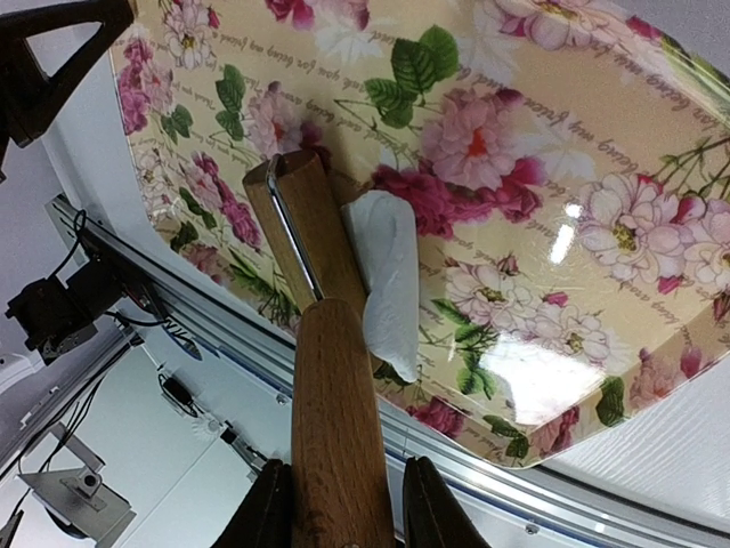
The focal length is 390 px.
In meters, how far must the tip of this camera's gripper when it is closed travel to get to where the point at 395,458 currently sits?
0.216

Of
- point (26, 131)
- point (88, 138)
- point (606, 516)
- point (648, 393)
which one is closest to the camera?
point (648, 393)

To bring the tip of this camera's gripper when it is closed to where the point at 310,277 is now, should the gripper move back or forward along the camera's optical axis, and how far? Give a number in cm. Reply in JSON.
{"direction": "forward", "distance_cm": 4.2}

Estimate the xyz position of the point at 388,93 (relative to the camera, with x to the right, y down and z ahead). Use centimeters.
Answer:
(0.9, -5.2, 10.5)

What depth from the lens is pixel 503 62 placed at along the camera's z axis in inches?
3.22

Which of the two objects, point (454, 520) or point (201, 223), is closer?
point (454, 520)

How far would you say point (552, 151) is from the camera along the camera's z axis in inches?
3.55

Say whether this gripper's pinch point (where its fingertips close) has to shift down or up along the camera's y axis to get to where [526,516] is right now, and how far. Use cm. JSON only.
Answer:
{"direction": "down", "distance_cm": 12.7}

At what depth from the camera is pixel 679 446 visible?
12.8cm

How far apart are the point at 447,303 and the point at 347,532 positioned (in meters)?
0.098

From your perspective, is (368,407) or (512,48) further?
(368,407)

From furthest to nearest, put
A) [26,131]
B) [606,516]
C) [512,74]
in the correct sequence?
1. [606,516]
2. [26,131]
3. [512,74]

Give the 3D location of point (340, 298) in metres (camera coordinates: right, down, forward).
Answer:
(-0.005, 0.008, 0.133)

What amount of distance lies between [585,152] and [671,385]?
0.306 feet

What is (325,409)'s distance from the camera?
0.321 ft

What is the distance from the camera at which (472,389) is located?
18.2 cm

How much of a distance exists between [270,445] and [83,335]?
13.59 inches

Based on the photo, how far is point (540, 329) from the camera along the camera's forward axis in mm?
133

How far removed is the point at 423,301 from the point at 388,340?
37 mm

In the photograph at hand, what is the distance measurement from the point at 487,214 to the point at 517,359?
0.225ft

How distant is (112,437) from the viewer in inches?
47.31

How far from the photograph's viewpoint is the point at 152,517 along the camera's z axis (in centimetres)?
140.1

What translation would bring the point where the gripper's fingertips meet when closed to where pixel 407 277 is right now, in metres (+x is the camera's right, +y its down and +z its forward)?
(0.015, -0.050, 0.036)

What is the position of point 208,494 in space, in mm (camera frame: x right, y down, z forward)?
(-683, 1013, 1535)

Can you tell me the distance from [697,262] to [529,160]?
0.058 metres

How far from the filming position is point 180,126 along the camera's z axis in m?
0.171
